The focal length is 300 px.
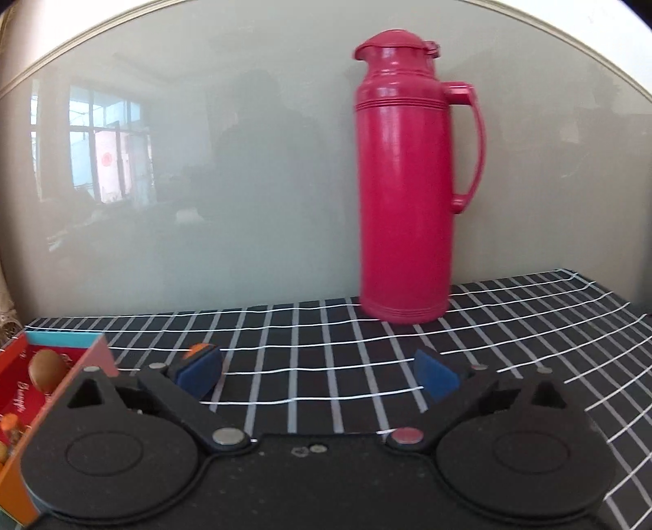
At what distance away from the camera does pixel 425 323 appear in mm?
379

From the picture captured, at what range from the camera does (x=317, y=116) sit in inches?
15.86

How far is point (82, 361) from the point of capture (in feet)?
0.738

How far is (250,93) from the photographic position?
384mm

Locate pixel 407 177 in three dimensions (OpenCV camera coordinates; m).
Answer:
(0.104, -0.117, 0.332)

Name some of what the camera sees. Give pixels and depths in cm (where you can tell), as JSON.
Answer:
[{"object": "orange fruit", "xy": [198, 347]}, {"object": "tall pink thermos", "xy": [404, 179], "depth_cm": 33.4}, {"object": "box", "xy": [25, 387]}, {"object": "kiwi", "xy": [49, 367]}]

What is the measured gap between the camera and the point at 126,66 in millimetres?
339

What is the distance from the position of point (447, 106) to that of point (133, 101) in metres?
0.469

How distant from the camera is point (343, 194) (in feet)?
1.461

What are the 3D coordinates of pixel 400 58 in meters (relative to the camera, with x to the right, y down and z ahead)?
(0.101, -0.267, 0.289)

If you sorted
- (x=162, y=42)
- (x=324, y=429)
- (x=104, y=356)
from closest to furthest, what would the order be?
(x=324, y=429) < (x=104, y=356) < (x=162, y=42)

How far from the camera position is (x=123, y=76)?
0.345 metres

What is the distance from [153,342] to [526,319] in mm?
522

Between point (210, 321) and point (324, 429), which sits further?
point (210, 321)

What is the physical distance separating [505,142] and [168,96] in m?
0.570

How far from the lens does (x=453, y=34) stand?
351 mm

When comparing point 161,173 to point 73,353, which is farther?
point 161,173

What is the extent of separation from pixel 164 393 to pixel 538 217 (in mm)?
635
